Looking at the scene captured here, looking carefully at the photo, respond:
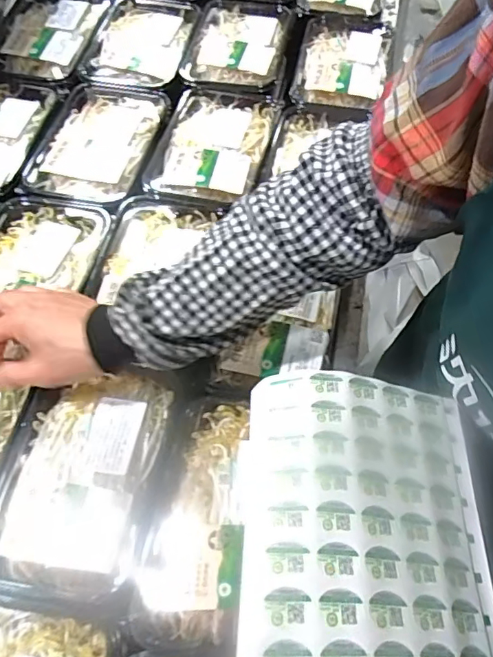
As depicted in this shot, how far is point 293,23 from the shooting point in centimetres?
65.8

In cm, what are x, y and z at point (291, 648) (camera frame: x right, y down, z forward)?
(2.4, 14.2, 24.5)

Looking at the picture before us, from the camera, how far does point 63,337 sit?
1.314 feet

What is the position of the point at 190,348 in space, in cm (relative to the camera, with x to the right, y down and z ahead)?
(-3.8, 1.2, 40.3)

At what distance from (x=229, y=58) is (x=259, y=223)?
0.391m

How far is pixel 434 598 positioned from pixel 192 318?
23.3 cm

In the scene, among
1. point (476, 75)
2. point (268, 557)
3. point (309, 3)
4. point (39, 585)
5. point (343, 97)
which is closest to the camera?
point (476, 75)

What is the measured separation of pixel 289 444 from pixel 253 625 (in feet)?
0.295

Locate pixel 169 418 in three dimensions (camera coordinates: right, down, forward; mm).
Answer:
(-61, 74, 461)

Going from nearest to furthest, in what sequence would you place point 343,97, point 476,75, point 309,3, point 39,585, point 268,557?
point 476,75
point 268,557
point 39,585
point 343,97
point 309,3

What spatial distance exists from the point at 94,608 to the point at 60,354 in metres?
0.189

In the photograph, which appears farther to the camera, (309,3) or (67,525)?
(309,3)

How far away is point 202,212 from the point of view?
544mm

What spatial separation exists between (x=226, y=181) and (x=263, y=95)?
129 millimetres

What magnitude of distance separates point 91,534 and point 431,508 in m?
0.263

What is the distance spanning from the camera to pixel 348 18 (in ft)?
2.103

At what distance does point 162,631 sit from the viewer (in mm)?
403

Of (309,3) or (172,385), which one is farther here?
(309,3)

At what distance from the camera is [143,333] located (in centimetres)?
37.0

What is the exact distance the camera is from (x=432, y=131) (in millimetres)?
253

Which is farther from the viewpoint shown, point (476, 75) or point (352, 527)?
point (352, 527)

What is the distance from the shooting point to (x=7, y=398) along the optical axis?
1.607 feet

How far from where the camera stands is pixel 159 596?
40.8cm
